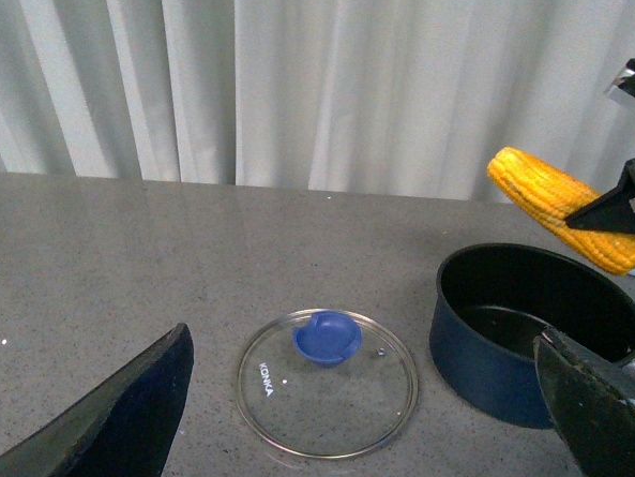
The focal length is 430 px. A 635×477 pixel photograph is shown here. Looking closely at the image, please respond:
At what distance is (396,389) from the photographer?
0.383 m

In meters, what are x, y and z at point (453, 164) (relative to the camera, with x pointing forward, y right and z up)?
(0.704, 0.224, 0.121)

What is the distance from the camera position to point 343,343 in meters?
0.370

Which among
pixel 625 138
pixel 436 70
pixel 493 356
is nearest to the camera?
pixel 493 356

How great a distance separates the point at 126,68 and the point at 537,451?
2.313 ft

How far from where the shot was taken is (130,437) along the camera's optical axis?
0.073 metres

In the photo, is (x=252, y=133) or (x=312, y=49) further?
(x=252, y=133)

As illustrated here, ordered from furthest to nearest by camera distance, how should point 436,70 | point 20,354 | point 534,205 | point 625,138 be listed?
point 625,138, point 436,70, point 20,354, point 534,205

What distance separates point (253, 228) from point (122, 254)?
7.21 inches

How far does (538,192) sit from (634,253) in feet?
0.283

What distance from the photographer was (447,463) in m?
0.323

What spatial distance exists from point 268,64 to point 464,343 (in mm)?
493

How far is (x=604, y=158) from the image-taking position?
2.289ft

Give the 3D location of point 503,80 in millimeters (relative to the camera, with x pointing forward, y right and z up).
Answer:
(636, 277, 234)

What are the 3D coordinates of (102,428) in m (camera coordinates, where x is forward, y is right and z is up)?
(0.066, -0.034, -0.030)

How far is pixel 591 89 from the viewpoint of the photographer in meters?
0.614

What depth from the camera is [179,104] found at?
67.6 centimetres

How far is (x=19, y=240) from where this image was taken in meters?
0.605

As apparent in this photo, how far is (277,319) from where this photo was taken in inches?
17.92

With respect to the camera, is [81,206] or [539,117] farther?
[81,206]

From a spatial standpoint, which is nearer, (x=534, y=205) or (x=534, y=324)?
(x=534, y=205)

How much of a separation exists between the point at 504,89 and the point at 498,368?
0.478 meters

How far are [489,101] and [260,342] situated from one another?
0.493 m
